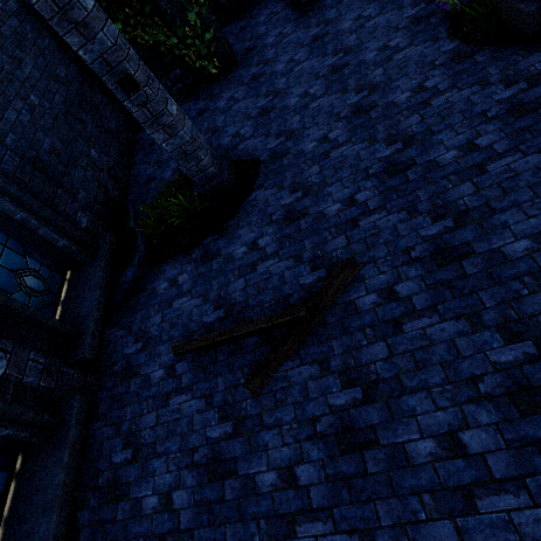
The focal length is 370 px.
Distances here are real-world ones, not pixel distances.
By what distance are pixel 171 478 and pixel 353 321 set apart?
2732 millimetres

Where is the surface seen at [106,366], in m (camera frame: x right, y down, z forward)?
(-2.59, 1.49, 5.73)

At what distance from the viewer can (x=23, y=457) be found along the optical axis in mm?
4565

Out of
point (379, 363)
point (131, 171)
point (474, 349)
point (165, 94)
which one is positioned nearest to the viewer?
point (474, 349)

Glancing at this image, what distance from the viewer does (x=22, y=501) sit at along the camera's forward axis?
4241mm

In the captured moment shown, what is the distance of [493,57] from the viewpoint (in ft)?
17.3

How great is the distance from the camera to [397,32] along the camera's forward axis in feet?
21.6

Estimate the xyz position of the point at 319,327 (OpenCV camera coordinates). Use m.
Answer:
(0.54, 0.64, 4.42)

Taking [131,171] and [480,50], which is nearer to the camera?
[480,50]

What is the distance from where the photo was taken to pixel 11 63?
20.8 feet

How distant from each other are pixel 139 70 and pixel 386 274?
13.2 ft

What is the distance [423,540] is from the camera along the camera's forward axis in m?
3.13

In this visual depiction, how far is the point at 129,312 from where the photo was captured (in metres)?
6.14

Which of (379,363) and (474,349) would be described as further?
(379,363)

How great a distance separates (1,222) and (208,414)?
4330 millimetres

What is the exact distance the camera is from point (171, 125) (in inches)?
205

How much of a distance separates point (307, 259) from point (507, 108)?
3011 millimetres

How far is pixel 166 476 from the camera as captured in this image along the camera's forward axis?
435cm

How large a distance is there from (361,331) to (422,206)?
5.55 ft

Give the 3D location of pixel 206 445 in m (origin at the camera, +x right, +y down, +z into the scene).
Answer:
(-0.75, 1.98, 4.32)

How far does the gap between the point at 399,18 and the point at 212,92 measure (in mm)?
4306

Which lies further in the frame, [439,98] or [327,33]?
[327,33]

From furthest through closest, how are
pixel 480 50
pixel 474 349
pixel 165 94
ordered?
pixel 480 50
pixel 165 94
pixel 474 349
